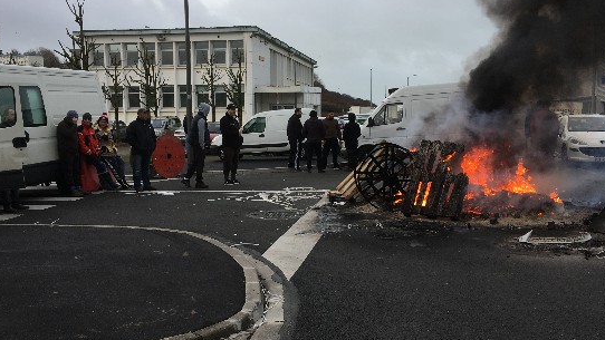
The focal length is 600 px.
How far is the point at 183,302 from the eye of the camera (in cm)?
479

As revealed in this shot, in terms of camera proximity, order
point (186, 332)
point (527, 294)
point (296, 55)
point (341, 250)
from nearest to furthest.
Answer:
point (186, 332) < point (527, 294) < point (341, 250) < point (296, 55)

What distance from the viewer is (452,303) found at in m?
5.00

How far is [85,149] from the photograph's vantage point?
483 inches

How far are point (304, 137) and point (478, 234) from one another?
10225mm

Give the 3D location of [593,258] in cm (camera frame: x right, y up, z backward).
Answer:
(316, -96, -652)

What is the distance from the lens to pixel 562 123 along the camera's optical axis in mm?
15274

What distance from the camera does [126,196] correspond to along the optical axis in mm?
12081

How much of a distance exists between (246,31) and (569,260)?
154 ft

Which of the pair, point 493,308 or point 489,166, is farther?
point 489,166

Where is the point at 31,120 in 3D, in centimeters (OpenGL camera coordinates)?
(-508, 92, -1108)

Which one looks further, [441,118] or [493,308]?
[441,118]

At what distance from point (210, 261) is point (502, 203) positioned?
194 inches

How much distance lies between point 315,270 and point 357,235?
6.09ft

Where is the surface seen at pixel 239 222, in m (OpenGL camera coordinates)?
(-0.97, -0.81, -9.12)

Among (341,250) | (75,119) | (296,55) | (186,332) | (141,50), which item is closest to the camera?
(186,332)

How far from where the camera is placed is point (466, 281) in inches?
224

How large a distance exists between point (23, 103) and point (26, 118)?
29 cm

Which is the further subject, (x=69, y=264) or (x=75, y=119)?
(x=75, y=119)

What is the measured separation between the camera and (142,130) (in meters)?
12.5

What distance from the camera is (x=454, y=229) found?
826 cm

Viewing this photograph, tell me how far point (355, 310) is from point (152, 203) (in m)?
7.09

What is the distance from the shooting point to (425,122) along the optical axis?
15.1m
